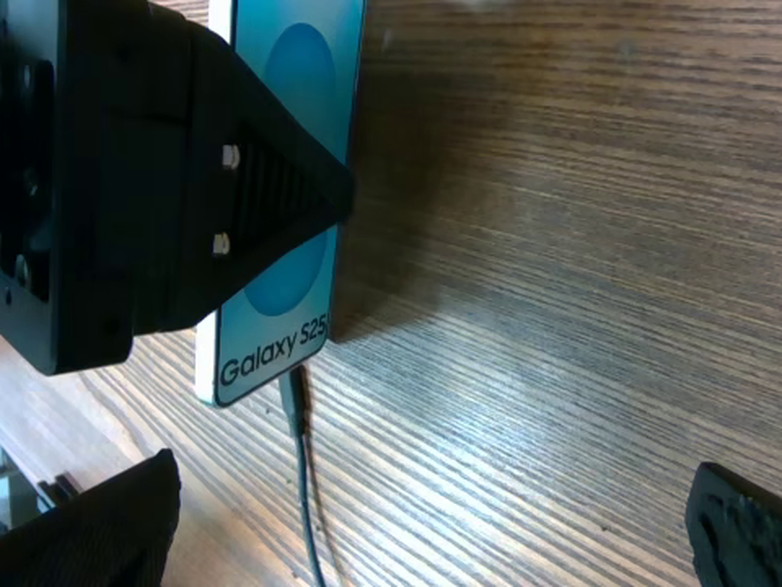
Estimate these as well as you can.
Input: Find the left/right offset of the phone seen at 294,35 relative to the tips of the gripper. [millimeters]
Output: 44 mm to the left.
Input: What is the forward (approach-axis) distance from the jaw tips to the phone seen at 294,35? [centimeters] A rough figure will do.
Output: 11 cm.
